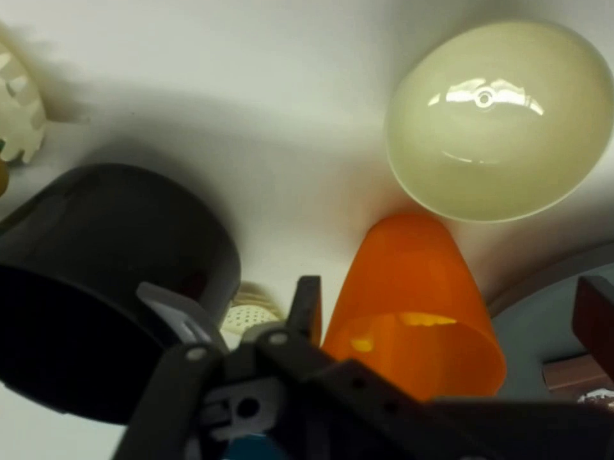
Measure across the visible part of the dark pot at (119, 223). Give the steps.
Physical size: about 12.2 cm
Edge pixels: (0, 380), (182, 187)
Size in pixels = sqrt((182 - 0)^2 + (380 - 187)^2) = 265 px
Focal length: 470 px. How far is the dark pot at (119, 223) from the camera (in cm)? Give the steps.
Distance = focal length * physical size / size in pixels = 470 * 12.2 / 265 = 21.6 cm
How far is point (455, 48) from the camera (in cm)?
16.3
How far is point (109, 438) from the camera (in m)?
0.44
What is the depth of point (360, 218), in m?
0.25
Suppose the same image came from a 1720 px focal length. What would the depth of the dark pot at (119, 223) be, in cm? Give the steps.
Distance = focal length * physical size / size in pixels = 1720 * 12.2 / 265 = 79.2 cm
